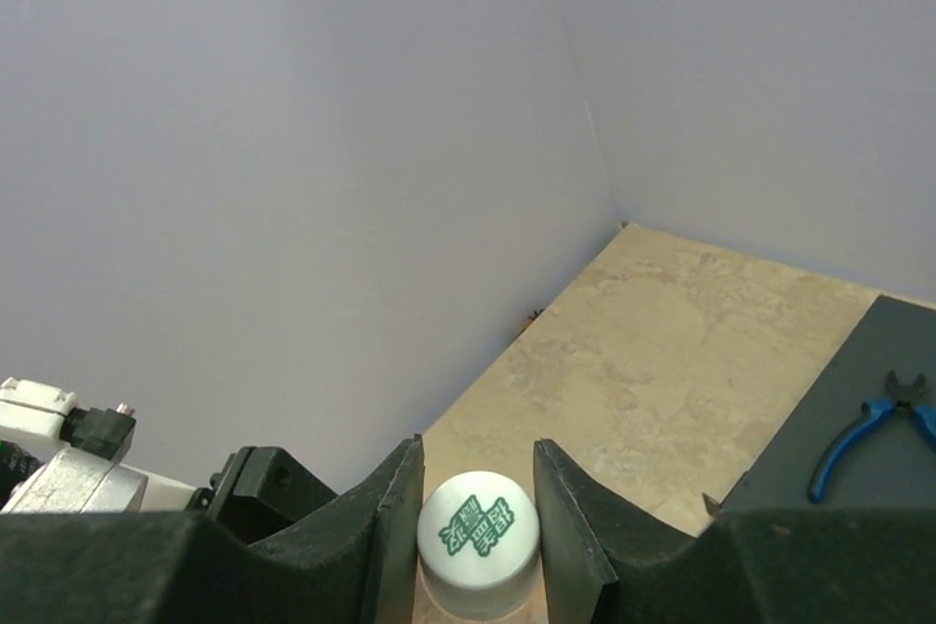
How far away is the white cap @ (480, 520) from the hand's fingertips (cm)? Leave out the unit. 2.7
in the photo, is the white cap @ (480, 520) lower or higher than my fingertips lower
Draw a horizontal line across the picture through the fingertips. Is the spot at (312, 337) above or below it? above
